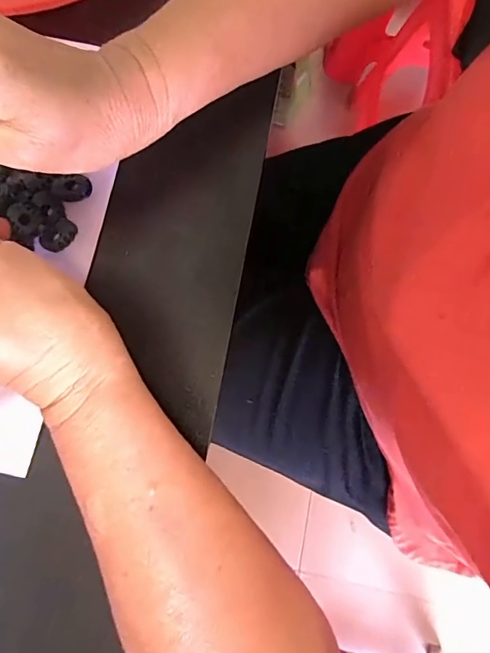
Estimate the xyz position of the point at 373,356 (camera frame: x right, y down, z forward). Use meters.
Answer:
(0.082, 0.015, 0.301)

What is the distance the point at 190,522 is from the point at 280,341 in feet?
0.677

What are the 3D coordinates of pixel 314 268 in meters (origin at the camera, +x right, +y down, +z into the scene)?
(0.062, -0.057, 0.407)

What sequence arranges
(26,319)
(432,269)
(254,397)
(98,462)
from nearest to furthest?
1. (26,319)
2. (98,462)
3. (432,269)
4. (254,397)

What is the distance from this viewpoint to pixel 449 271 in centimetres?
22.5

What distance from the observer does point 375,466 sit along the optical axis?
393 mm

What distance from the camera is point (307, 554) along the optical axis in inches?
41.19

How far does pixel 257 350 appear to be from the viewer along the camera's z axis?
0.402m

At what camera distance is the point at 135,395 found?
0.705 ft

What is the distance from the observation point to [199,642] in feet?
0.716

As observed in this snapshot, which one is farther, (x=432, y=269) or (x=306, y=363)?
(x=306, y=363)

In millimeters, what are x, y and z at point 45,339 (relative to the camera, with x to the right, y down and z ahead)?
(-81, 3, 190)

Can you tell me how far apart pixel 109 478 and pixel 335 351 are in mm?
237

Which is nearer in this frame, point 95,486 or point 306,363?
point 95,486

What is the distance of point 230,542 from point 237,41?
23.9cm

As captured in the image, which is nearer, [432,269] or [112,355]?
[112,355]

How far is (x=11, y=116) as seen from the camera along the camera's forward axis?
0.527 ft

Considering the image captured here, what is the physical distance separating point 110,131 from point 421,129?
0.666 ft

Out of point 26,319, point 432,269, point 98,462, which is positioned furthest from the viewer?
point 432,269

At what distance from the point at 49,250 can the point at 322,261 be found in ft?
0.750

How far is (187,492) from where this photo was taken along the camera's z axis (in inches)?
8.69

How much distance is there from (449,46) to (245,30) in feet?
1.566

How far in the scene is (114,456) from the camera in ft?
0.681
